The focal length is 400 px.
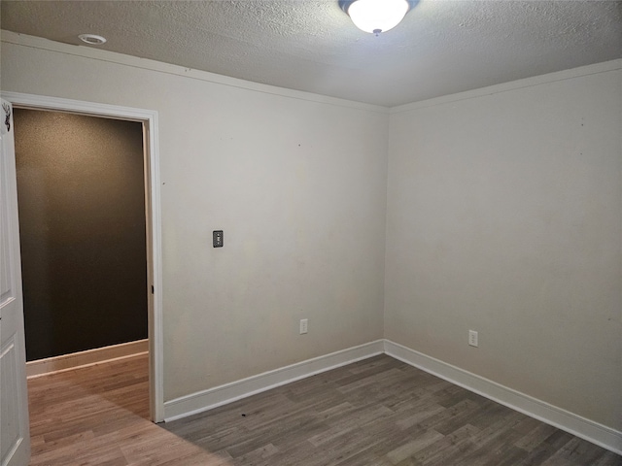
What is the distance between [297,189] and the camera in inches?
129

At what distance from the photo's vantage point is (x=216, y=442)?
2.52 m

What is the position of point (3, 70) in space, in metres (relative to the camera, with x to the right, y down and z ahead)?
(-1.58, -0.84, 2.07)

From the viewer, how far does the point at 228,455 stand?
94.1 inches

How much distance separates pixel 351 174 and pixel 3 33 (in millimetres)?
2520

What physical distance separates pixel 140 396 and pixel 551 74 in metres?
3.73

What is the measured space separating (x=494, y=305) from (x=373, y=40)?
2139 millimetres

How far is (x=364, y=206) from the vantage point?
373cm

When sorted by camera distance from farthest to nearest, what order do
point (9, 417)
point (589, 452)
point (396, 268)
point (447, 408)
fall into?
point (396, 268), point (447, 408), point (589, 452), point (9, 417)

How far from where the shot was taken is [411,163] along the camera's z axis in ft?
11.9

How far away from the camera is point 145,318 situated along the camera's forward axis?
3.97m

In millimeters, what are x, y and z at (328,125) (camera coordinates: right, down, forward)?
(144, -908, 3398)

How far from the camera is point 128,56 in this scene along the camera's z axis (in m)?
2.41

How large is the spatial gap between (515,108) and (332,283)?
1.98 m

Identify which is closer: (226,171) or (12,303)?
(12,303)

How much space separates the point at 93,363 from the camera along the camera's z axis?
12.0 feet

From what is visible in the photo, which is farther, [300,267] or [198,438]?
[300,267]

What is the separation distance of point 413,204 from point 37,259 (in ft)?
10.7

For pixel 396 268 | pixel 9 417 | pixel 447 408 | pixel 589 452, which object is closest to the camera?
pixel 9 417

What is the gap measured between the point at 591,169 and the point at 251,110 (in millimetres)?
2302

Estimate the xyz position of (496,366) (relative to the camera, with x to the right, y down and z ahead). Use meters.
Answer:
(1.42, 1.03, 3.09)

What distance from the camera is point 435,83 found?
114 inches

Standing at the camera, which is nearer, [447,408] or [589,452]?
[589,452]
